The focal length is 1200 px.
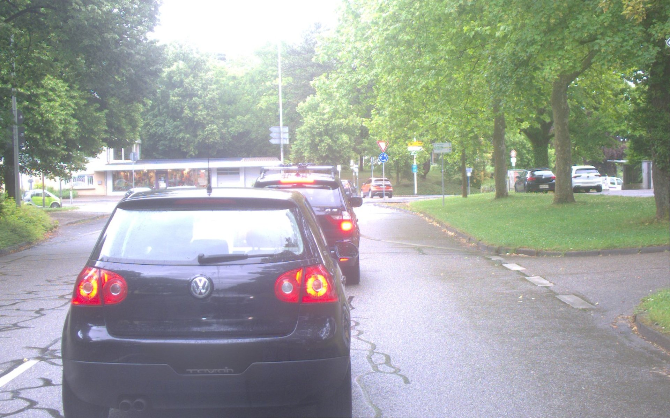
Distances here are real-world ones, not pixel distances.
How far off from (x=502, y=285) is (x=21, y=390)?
958cm

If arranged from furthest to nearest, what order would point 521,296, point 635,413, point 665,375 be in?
point 521,296, point 665,375, point 635,413

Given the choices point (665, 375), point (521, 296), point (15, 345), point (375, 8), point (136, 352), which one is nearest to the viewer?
point (136, 352)

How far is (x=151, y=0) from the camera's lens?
32.4m

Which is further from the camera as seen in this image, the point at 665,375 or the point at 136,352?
the point at 665,375

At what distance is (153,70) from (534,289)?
18.8 m

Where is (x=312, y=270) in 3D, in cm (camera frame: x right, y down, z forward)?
(-11, 36, 657)

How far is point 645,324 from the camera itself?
1256 centimetres

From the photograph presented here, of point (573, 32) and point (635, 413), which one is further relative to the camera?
point (573, 32)

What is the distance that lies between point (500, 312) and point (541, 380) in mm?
4500

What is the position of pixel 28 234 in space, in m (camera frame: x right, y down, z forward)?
(-8.14, 0.80, 31.99)

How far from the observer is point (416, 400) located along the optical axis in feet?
27.5

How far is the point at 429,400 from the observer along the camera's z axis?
843cm

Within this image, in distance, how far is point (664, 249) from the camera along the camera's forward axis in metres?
22.1

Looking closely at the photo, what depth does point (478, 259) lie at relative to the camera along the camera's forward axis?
23338 mm

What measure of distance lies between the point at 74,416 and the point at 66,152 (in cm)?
4958

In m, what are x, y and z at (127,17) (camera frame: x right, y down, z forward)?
(-5.76, -5.25, 33.61)

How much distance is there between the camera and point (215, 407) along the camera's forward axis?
6.49 metres

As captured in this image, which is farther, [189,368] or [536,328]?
[536,328]

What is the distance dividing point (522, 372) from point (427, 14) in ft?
89.6

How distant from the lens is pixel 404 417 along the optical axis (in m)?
7.86

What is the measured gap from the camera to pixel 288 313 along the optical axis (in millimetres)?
6606

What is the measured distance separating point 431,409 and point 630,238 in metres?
16.4
